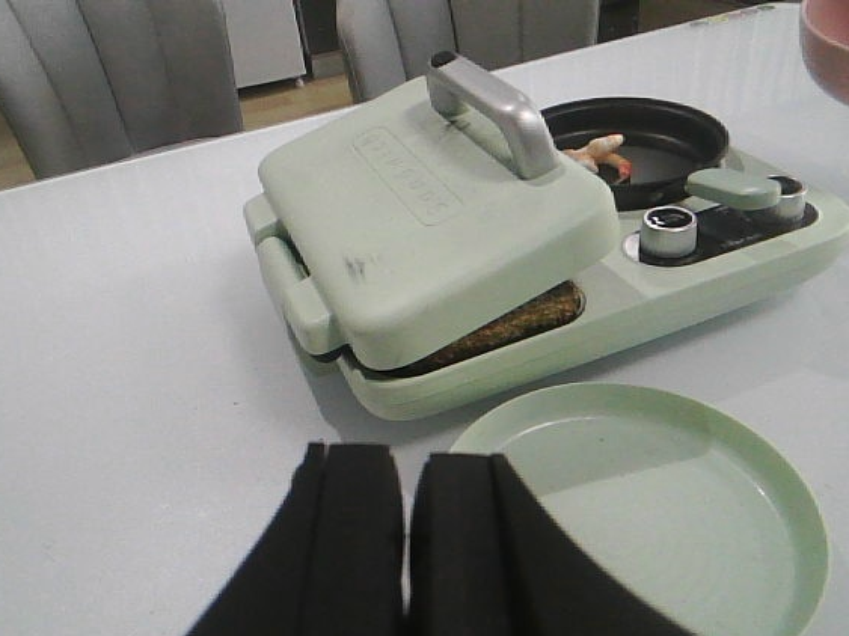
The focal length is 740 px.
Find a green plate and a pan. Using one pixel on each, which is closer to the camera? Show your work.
Green plate: at (680, 501), depth ~ 38.1 cm
Pan: at (674, 139), depth ~ 60.1 cm
Comparison: 38.1 < 60.1
Closer: green plate
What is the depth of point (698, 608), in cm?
33.4
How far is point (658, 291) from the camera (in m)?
0.438
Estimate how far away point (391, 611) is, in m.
0.079
